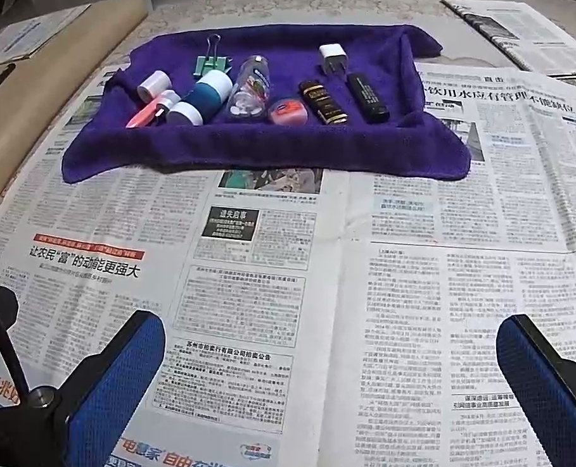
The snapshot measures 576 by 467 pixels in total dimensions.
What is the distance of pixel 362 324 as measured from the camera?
0.824ft

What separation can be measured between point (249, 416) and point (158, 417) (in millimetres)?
62

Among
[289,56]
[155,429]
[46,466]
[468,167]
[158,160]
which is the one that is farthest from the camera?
[289,56]

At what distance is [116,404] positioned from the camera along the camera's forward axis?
0.269 ft

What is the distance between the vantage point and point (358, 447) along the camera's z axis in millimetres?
205

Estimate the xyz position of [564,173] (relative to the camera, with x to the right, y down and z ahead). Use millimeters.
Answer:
(263, -54, 301)

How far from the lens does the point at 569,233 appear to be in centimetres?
26.6

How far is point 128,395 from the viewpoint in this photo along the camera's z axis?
3.48 inches

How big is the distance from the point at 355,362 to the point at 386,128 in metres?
0.186

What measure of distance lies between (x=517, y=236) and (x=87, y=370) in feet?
0.993

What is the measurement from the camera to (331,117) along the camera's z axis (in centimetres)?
35.5

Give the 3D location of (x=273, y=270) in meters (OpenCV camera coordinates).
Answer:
(-0.011, 0.027, 0.283)

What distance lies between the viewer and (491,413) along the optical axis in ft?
0.664

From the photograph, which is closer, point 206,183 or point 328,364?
point 328,364

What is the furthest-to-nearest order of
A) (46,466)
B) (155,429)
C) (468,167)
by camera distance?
(468,167)
(155,429)
(46,466)

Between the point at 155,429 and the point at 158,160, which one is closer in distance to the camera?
the point at 155,429

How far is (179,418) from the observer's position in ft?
0.740

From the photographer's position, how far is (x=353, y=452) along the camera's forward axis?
204 millimetres

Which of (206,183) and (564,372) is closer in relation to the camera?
(564,372)

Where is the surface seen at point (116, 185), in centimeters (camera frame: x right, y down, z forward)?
(-16.7, -4.3, 35.2)

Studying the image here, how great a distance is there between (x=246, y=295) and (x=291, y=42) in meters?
0.333

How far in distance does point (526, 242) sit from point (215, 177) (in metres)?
0.271

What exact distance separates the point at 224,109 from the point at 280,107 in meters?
0.070
